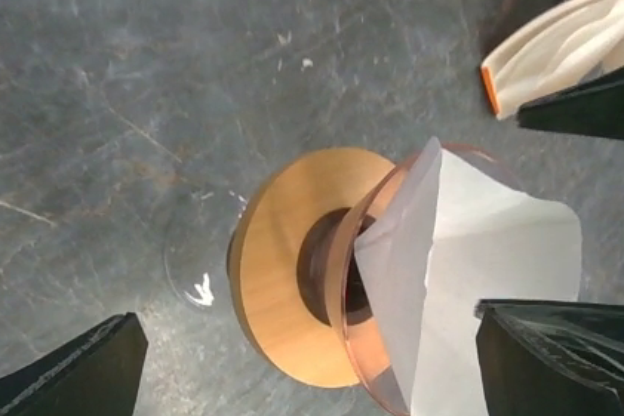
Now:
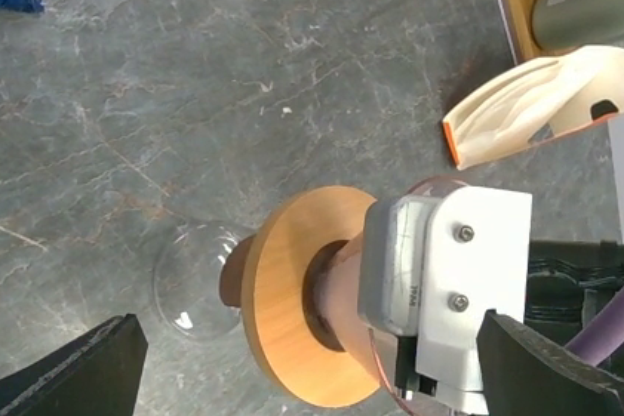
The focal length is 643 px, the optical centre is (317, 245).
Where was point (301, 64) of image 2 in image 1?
[322, 11]
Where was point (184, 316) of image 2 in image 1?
[202, 286]
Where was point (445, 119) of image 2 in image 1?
[484, 63]
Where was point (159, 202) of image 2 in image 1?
[171, 168]
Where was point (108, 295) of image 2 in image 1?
[121, 269]
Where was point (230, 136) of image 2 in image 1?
[246, 95]
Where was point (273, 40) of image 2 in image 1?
out of view
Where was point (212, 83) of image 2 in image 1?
[224, 38]
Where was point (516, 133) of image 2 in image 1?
[563, 77]
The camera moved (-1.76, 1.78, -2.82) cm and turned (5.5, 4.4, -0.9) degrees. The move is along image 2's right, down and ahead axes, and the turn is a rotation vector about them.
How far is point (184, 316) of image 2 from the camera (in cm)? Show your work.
Match in image 1: (202, 286)
Lens distortion: small
Corrected for the turn = (202, 286) rotated by (-5.5, -4.4, 0.9) degrees = (148, 348)
Parallax in x = 148 − 184 = -36 px
Pixels from centre = 148 − 317 = -169 px
Depth = (focal length × move right − pixels from centre × move ahead) ÷ parallax = (643 × (-1.76) − (-169) × (-2.82)) ÷ (-36) = (-1131.68 − 476.58) ÷ (-36) = -1608.26 ÷ (-36) = 44.7 cm
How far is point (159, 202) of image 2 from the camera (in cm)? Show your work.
Match in image 1: (171, 168)
Lens distortion: small
Corrected for the turn = (171, 168) rotated by (-5.5, -4.4, 0.9) degrees = (120, 226)
Parallax in x = 120 − 159 = -39 px
Pixels from centre = 120 − 317 = -197 px
Depth = (focal length × move right − pixels from centre × move ahead) ÷ parallax = (643 × (-1.76) − (-197) × (-2.82)) ÷ (-39) = (-1131.68 − 555.54) ÷ (-39) = -1687.22 ÷ (-39) = 43.3 cm
